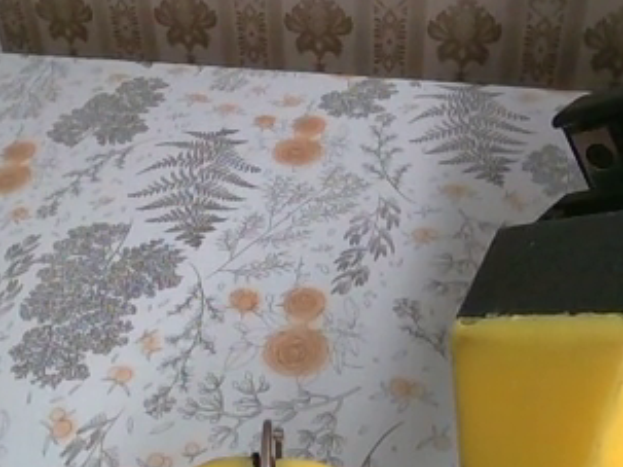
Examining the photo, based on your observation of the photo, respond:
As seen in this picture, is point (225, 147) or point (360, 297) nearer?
point (360, 297)

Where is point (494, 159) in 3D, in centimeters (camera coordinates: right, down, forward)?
(14.1, -5.8, 63.4)

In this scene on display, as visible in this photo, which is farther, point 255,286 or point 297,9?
point 297,9

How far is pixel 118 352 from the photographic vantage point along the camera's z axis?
487 mm

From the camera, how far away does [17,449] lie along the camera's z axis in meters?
0.433

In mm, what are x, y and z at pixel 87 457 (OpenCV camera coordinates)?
(-122, 121, 428)

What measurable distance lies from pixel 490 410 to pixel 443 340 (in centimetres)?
37.9

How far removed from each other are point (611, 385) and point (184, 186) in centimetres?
53.9

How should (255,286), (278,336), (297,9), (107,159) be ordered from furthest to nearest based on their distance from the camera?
(297,9) → (107,159) → (255,286) → (278,336)

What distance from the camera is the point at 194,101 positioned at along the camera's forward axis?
72.4cm

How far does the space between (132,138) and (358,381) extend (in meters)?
0.325

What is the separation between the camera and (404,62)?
793 mm

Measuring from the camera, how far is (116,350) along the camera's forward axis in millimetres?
489

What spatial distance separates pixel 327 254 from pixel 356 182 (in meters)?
0.087

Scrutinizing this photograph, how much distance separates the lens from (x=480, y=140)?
656 millimetres

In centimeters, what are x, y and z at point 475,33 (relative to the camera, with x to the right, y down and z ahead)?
(15.3, -18.7, 75.7)

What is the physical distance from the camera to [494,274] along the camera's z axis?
13.5 cm

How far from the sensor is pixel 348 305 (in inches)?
20.28

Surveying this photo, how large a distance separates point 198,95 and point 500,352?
0.647m

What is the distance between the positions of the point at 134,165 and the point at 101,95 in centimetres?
13.1

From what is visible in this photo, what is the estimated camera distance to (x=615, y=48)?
2.414ft

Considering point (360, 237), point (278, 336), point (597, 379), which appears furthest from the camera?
point (360, 237)

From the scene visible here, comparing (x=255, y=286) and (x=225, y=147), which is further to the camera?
(x=225, y=147)
